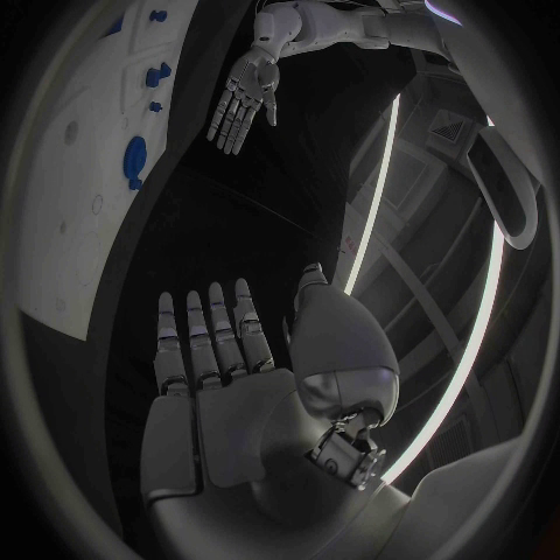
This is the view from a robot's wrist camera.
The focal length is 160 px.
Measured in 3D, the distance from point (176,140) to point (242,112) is 0.25m.
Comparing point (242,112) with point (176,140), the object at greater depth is point (176,140).
